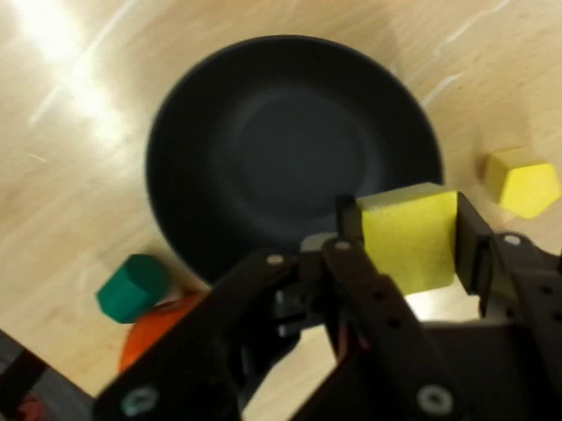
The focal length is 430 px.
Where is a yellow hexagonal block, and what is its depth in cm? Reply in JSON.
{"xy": [521, 179], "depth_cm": 28.5}
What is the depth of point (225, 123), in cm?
28.9
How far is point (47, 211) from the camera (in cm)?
33.8
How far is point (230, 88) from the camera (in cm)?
27.0
